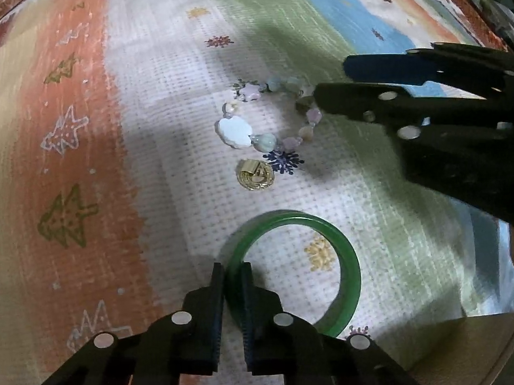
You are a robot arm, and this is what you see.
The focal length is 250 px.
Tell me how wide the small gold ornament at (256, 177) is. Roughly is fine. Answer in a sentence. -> For the small gold ornament at (256, 177), the width is 2 cm.
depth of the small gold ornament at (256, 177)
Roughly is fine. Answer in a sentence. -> The distance from the camera to the small gold ornament at (256, 177) is 14 cm.
